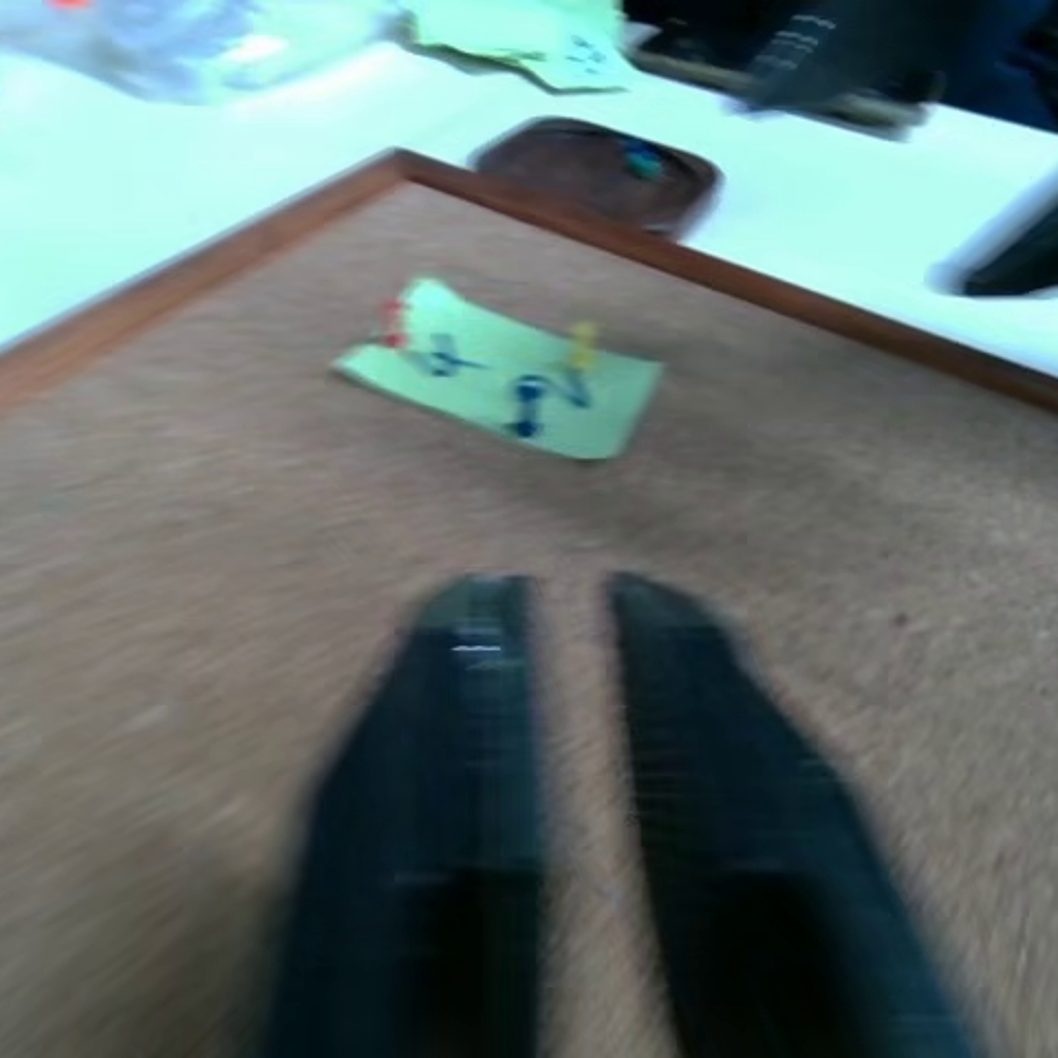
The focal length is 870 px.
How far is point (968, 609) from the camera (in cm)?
19.5
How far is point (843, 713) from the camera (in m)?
0.171
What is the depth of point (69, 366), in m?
0.228
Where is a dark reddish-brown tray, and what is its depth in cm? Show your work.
Position in the image: (598, 170)
Opposite edges: (495, 141), (708, 206)
Size in pixels = √((708 − 495)² + (206 − 141)²) = 223 px
Physical size ≈ 9.4 cm
Distance from the camera = focal length × physical size ÷ size in pixels = 870 × 9.4 ÷ 223 = 36.7 cm
